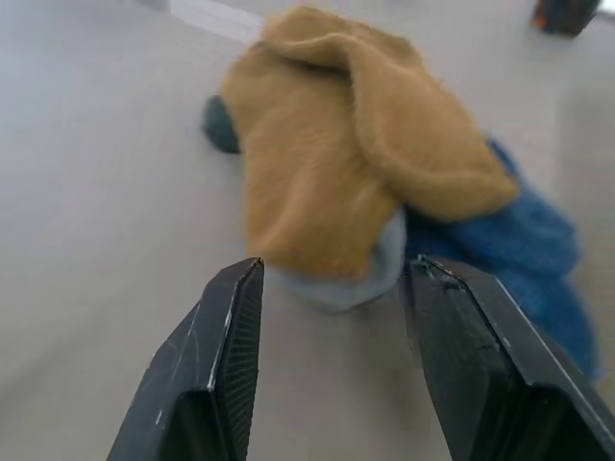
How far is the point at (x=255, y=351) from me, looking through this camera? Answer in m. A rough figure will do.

0.08 m

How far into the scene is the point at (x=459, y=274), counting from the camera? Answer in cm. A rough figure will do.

8 cm

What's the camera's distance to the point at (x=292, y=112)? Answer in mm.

160 mm

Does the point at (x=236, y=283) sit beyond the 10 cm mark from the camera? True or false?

False

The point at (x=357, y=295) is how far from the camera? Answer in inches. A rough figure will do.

5 in

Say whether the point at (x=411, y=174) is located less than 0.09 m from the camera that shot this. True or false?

False

